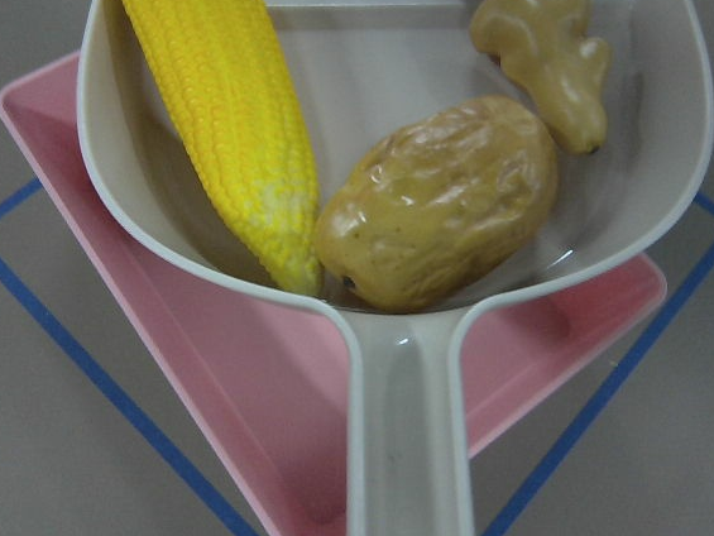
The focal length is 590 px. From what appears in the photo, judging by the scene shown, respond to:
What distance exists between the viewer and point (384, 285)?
17.7cm

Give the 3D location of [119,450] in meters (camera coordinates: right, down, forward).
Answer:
(-0.150, 0.115, 0.374)

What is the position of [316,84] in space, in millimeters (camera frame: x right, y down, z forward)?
(-16, -72, 229)

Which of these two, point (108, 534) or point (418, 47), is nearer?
point (418, 47)

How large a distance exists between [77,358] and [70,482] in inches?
3.07

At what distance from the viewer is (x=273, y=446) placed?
0.37 metres

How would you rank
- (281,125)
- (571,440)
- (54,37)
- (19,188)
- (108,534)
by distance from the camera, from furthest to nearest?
(54,37), (19,188), (571,440), (108,534), (281,125)

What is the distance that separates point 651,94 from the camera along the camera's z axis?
0.713 ft

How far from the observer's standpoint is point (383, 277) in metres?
0.18

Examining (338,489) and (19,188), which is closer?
(338,489)

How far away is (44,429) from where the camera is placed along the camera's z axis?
377mm

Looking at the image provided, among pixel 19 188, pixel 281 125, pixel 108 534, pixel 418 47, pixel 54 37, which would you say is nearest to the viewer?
pixel 281 125

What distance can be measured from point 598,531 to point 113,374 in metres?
0.33

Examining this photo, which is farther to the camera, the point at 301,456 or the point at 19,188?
the point at 19,188

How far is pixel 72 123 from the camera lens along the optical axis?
0.39 meters

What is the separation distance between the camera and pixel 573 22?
21.0 cm

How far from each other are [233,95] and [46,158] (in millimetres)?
215

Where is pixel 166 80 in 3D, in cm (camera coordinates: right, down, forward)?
(-6.6, -6.5, 20.5)

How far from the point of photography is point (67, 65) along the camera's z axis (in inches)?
13.98

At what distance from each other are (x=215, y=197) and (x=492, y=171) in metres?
0.09

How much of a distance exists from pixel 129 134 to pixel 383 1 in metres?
0.11

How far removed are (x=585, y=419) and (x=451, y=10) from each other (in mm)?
278

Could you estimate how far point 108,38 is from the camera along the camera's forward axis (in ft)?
0.69
